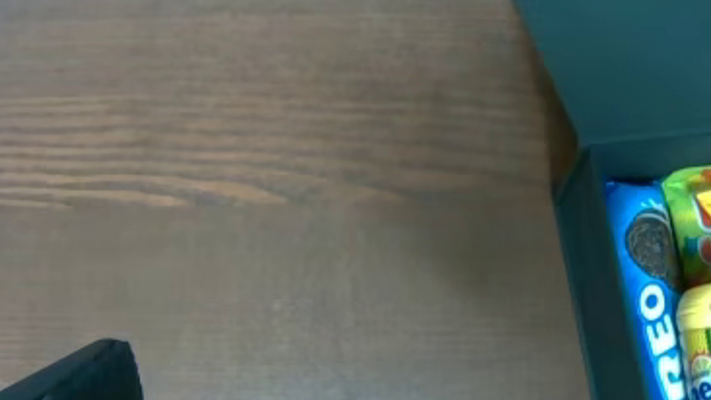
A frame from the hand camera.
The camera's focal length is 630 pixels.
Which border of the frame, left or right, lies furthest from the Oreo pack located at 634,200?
left
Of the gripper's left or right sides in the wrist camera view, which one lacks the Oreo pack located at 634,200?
left
